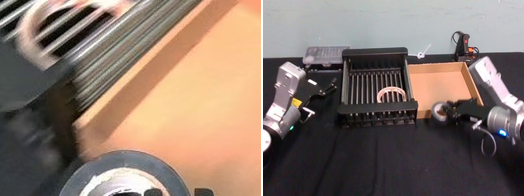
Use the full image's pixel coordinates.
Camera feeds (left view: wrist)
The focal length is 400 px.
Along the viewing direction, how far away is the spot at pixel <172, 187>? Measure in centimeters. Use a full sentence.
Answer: From where the picture was taken, the spot at pixel <172, 187> is about 19 cm away.
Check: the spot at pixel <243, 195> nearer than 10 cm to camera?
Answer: no
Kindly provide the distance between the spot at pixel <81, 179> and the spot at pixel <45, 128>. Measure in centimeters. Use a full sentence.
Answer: The Euclidean distance from the spot at pixel <81, 179> to the spot at pixel <45, 128> measures 5 cm.
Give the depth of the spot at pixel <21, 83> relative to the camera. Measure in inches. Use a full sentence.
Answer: The distance from the camera to the spot at pixel <21, 83> is 8 in.
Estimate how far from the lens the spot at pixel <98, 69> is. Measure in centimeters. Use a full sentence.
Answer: Looking through the camera, the spot at pixel <98, 69> is about 24 cm away.
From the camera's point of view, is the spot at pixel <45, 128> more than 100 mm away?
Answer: yes
